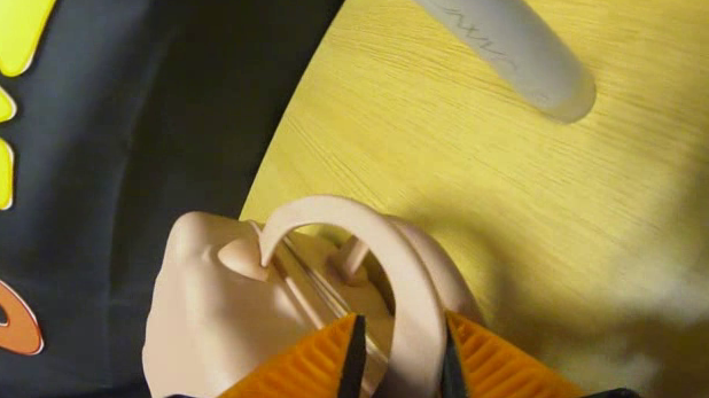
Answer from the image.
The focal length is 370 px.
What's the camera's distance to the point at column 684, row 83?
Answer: around 12.7cm
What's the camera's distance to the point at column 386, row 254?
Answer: around 12.9cm
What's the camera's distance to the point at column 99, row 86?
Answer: around 37.2cm
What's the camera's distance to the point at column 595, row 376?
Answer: around 13.9cm
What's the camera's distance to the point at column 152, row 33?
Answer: around 36.8cm
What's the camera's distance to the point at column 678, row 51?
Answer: around 12.9cm
